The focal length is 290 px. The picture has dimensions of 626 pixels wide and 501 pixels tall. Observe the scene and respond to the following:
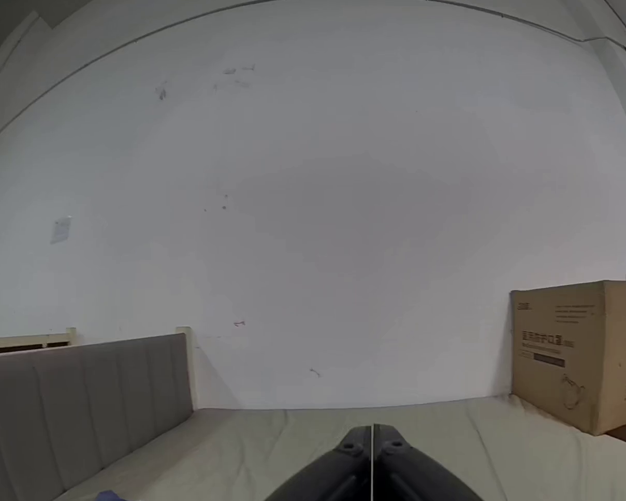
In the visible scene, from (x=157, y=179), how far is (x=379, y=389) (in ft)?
5.136

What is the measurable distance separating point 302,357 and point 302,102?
50.74 inches

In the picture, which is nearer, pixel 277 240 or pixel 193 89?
pixel 277 240

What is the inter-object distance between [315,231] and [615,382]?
4.259 ft

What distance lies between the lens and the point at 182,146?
5.014ft

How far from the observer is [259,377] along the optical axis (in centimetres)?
121.7

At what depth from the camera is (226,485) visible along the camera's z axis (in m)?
0.547

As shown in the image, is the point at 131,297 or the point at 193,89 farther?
the point at 193,89

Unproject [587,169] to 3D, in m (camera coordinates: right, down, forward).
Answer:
(1.614, -0.610, 1.237)

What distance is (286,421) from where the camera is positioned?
100.6 centimetres

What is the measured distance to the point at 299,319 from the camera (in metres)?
1.251

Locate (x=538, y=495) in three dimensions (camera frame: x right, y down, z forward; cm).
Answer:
(44.7, 49.0, 32.3)

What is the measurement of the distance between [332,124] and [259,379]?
4.173 feet

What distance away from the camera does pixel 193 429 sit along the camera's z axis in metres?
0.931

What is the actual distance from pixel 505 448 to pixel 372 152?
4.379 ft

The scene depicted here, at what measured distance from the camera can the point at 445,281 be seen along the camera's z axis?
3.971 ft

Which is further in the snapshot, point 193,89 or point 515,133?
point 193,89

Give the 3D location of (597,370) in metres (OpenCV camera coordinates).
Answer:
(0.841, 0.322, 0.537)

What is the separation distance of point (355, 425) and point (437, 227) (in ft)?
3.025

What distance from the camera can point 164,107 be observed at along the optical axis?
1.627m

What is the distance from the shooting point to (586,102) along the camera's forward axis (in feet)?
4.373
